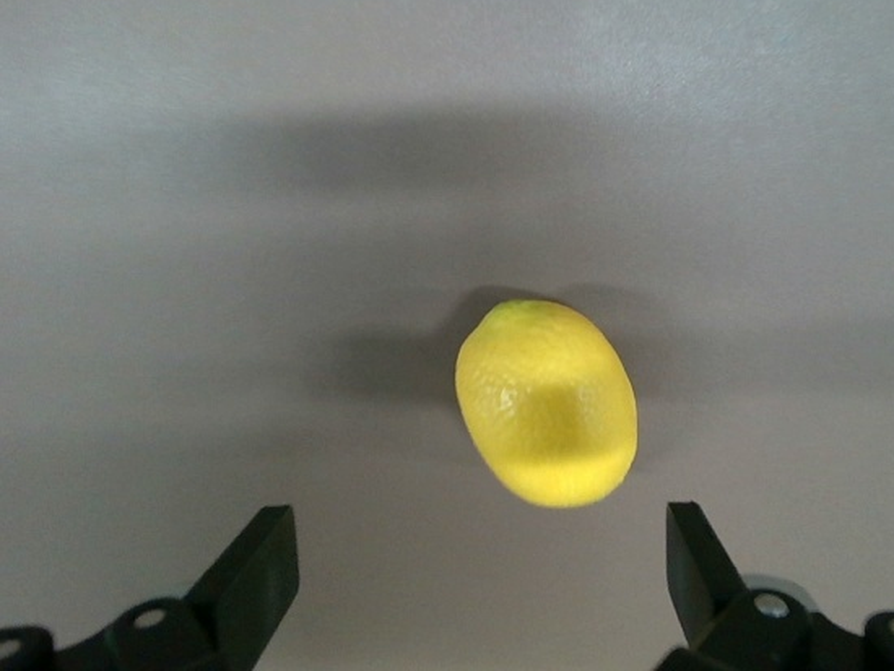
To touch the small bright yellow dimpled lemon, the robot must shift its gripper 0.018 m to the right, 0.016 m up and 0.060 m forward.
